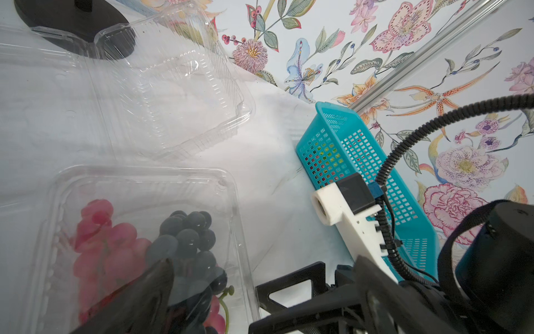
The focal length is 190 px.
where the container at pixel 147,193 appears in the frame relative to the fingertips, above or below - above
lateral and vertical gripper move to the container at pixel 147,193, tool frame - 12.4 cm to the left and 2.8 cm down
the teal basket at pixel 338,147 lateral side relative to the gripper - right
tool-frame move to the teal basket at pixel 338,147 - 12.7 cm to the right, 3.7 cm down and 23.8 cm forward
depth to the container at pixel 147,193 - 19.9 cm
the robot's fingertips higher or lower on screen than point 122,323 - higher
